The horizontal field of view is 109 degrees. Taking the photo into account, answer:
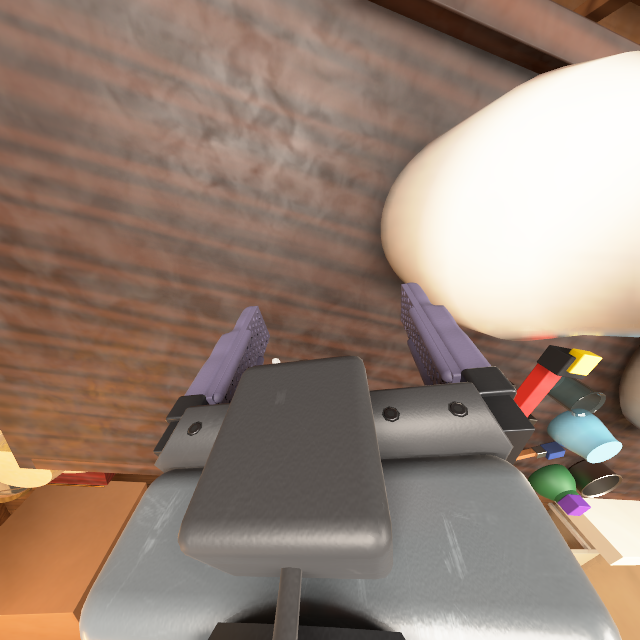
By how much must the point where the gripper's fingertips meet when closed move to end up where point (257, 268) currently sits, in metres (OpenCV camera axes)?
(-0.105, -0.075, 0.199)

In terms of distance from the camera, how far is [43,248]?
322mm

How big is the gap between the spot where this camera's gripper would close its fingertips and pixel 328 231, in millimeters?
224

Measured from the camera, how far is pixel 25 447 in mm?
483

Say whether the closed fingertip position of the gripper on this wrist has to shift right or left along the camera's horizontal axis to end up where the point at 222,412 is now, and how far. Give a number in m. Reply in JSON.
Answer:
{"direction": "left", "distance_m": 0.039}

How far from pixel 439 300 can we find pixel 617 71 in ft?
0.551

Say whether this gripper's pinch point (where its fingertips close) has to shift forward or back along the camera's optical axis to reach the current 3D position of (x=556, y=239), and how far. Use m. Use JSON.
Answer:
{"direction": "back", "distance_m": 0.020}

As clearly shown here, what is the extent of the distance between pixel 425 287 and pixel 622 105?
0.150 m

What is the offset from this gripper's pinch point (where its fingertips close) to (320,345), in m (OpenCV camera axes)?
(-0.006, 0.053, 0.270)

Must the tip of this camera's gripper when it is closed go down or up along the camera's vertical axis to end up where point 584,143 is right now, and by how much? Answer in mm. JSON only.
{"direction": "up", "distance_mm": 95}

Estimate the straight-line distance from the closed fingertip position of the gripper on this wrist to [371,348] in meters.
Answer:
0.303

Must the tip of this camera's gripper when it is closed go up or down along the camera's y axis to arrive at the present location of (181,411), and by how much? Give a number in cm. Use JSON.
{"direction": "down", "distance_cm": 4.1}

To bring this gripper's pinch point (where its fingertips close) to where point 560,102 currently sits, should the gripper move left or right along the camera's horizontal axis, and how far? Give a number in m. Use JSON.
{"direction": "right", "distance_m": 0.142}

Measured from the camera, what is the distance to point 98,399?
17.46 inches

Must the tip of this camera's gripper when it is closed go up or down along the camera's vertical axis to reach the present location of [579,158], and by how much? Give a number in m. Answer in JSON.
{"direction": "up", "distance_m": 0.087}

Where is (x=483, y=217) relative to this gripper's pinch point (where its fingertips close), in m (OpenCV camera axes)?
(0.110, -0.068, 0.005)

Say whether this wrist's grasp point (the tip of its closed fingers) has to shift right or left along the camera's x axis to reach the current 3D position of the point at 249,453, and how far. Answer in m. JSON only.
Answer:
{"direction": "left", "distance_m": 0.019}

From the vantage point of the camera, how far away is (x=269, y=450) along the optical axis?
0.040 m

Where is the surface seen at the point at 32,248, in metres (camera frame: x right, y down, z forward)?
(-0.406, -0.101, 0.321)

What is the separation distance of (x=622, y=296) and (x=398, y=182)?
0.779ft
